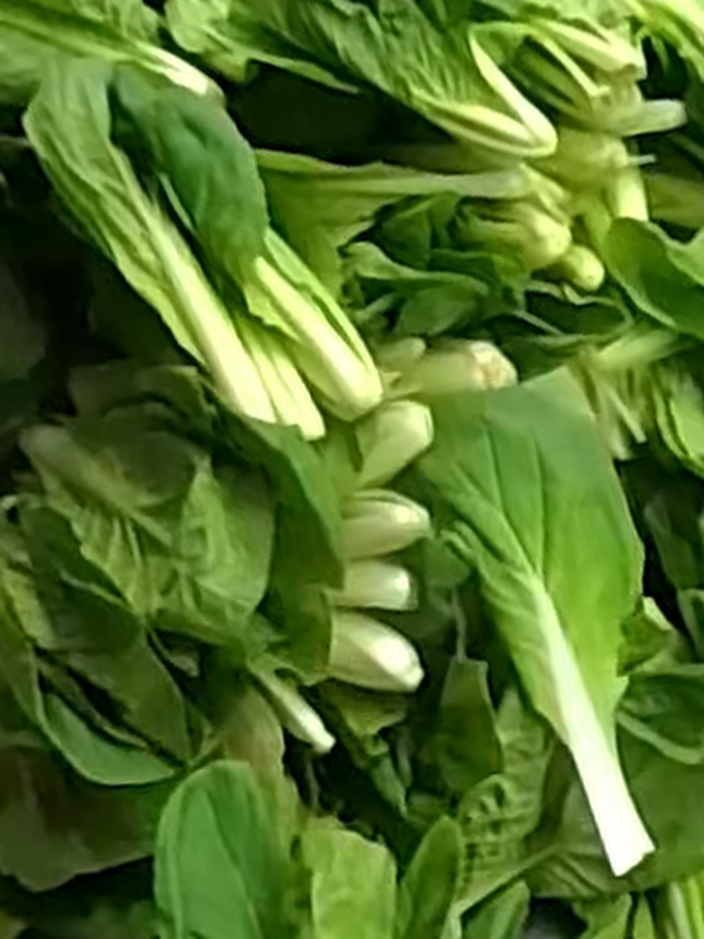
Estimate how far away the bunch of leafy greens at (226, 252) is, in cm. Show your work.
Edge pixels: (59, 61), (320, 438)
Real span ≈ 15.6 cm
Apparent span = √((320 - 59)² + (438 - 61)²) = 459 px
Focal length ≈ 1460 px
Depth = focal length × real span / apparent span = 1460 × 15.6 / 459 = 49.6 cm
